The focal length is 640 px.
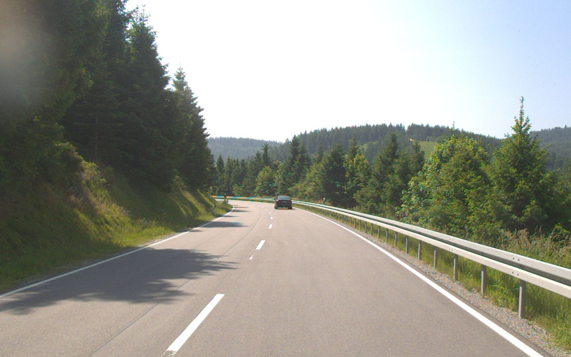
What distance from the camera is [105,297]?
33.3ft

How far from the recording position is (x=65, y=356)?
632 cm

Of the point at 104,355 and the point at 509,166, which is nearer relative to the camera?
the point at 104,355

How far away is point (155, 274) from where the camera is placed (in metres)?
13.0

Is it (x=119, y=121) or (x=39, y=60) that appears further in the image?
(x=119, y=121)

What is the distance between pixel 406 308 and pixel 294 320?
5.74 ft

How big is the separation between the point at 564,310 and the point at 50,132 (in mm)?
18457

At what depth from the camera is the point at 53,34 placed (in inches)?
804

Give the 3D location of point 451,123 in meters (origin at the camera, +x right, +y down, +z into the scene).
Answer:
(16.45, -5.15, 62.48)

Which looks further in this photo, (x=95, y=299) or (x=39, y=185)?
(x=39, y=185)

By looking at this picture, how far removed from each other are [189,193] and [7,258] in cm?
4721

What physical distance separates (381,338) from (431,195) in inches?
1315

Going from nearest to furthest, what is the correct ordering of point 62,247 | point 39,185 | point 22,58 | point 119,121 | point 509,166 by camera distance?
point 62,247, point 22,58, point 39,185, point 509,166, point 119,121

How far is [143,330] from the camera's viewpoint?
7437 mm

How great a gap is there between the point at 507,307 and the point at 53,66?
53.1 ft

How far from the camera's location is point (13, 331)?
772 cm

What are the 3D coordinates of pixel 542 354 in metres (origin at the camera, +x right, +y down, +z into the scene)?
(2.55, 1.67, 6.16)

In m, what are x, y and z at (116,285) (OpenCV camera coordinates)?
(-2.98, 1.81, 11.48)

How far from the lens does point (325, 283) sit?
37.2ft

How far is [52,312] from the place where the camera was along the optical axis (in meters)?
9.09

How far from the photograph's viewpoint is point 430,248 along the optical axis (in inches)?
631

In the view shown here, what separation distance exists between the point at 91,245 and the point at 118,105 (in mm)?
17665

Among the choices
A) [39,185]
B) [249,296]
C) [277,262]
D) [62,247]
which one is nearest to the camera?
[249,296]
